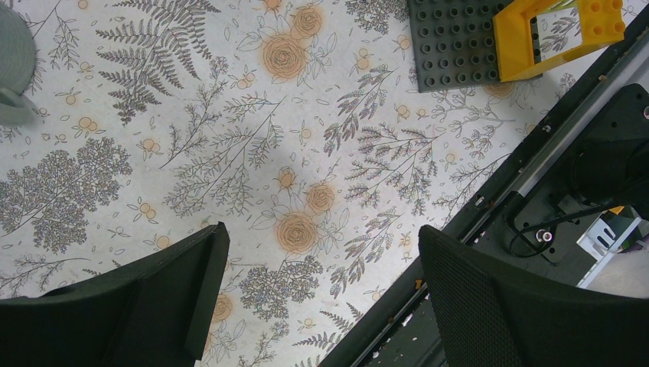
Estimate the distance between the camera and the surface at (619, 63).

35.7 cm

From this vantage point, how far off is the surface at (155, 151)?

31.0 cm

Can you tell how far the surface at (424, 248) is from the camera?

14.0 cm

